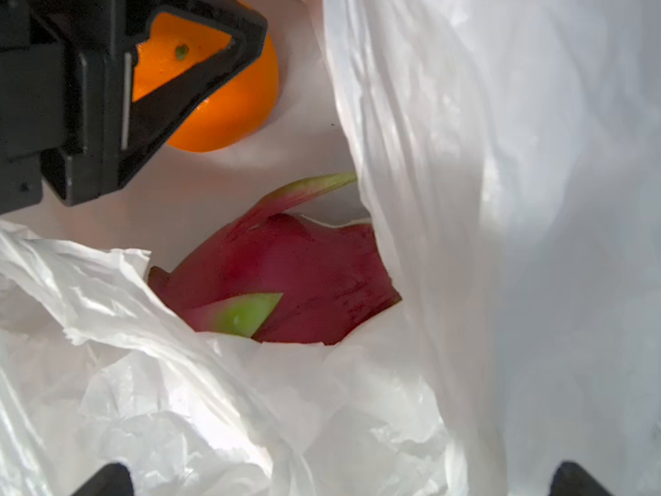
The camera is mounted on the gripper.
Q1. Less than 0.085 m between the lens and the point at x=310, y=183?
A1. no

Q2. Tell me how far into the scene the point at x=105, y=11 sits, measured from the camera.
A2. 0.106 m

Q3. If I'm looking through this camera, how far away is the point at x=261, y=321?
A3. 0.164 m

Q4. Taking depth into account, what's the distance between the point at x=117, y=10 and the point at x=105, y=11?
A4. 0.003 m

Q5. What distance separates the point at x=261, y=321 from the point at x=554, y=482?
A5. 0.101 m

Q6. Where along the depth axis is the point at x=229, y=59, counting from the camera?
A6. 0.163 m

